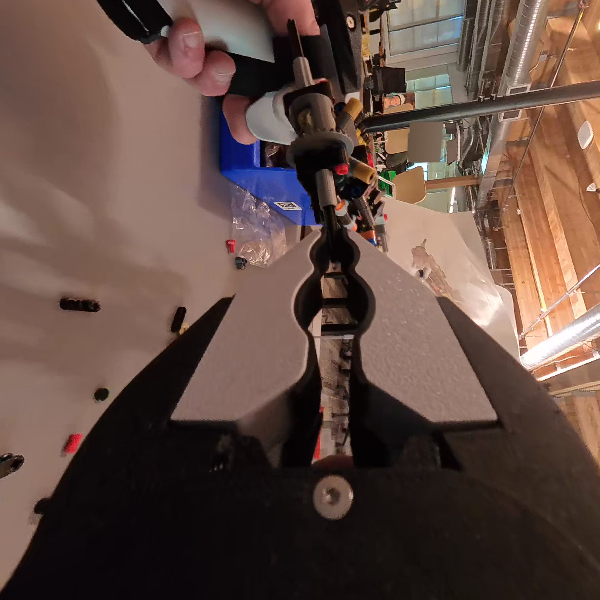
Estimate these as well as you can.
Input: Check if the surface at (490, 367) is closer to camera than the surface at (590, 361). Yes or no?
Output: Yes.
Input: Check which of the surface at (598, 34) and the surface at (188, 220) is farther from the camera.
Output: surface at (598, 34)
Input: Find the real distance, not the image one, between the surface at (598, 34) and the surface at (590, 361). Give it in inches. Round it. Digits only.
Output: 161
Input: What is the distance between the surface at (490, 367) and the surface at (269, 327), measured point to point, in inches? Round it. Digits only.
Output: 2
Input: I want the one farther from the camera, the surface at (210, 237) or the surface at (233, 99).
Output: surface at (210, 237)
